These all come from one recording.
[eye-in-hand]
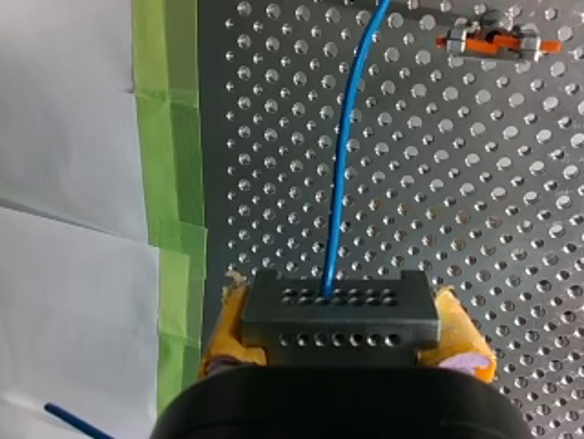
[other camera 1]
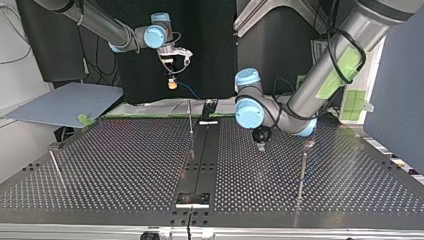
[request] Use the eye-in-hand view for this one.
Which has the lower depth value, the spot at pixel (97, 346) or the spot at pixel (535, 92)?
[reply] spot at pixel (535, 92)
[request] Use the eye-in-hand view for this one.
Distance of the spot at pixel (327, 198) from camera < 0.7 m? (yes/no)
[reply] Yes
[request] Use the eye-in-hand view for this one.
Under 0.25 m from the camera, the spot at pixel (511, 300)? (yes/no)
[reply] No
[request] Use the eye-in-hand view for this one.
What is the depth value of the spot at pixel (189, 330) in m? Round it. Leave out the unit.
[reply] 0.48
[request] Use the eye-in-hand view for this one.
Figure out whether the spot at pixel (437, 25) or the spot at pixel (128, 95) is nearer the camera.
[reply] spot at pixel (437, 25)
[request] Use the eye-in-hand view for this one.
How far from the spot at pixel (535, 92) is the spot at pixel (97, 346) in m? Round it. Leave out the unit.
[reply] 0.43
